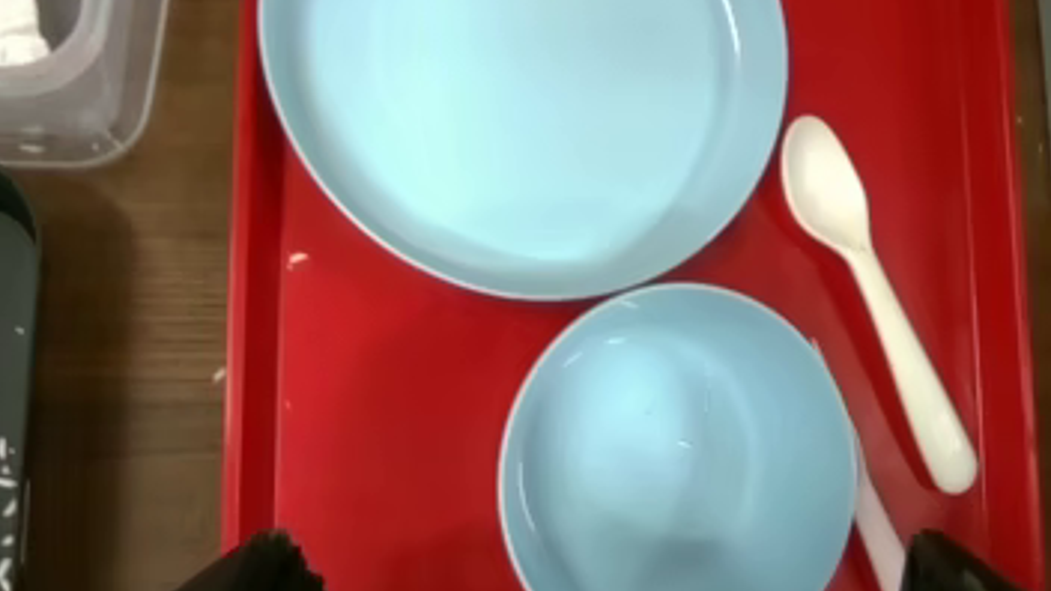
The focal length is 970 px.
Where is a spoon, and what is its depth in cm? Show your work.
Position in the image: (825, 192)
Endpoints: (791, 126), (970, 483)
Size in pixels = √((970 - 791)² + (483 - 126)²) = 399 px
Real size ≈ 15.6 cm
Distance from the camera = focal length × real size / size in pixels = 970 × 15.6 / 399 = 37.9 cm
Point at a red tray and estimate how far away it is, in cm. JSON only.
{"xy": [380, 356], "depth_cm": 32.0}
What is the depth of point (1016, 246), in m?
0.39
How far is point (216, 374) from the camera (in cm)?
30.6
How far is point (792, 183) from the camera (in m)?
0.37
